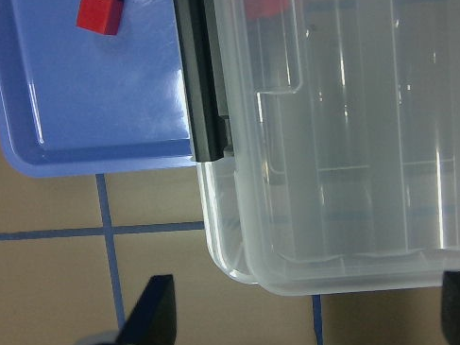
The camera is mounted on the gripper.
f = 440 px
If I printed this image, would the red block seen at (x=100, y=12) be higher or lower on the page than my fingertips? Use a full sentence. The red block seen at (x=100, y=12) is higher in the image.
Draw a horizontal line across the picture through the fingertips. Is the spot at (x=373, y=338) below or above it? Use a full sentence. In the picture, the spot at (x=373, y=338) is below the fingertips.
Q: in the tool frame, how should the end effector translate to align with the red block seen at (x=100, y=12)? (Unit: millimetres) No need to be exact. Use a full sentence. The sideways and vertical offset from the gripper's axis to the red block seen at (x=100, y=12) is 187mm left and 138mm up.
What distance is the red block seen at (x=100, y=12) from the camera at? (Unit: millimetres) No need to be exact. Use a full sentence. The scene depth at the red block seen at (x=100, y=12) is 441mm.
